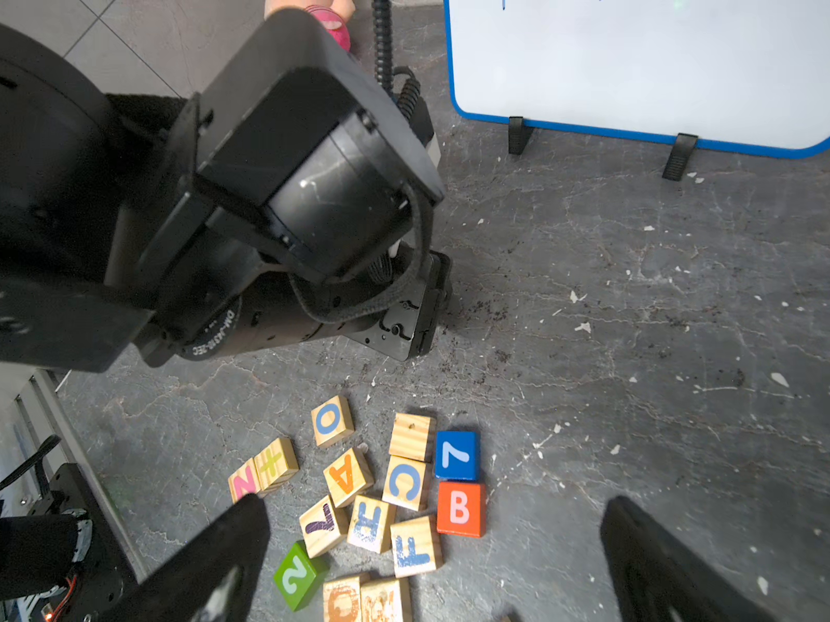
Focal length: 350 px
To get the tool pointing straight at the wooden block at (324, 525), which way do I go and by how much?
[A] left by 8.7 cm / up by 16.3 cm [B] right by 8.7 cm / down by 16.3 cm [C] right by 8.7 cm / up by 16.3 cm [D] left by 8.7 cm / down by 16.3 cm
D
Estimate how much forward motion is left before the fingertips come level with the wooden block at (324, 525).
[A] 5.5 cm [B] 10.3 cm
B
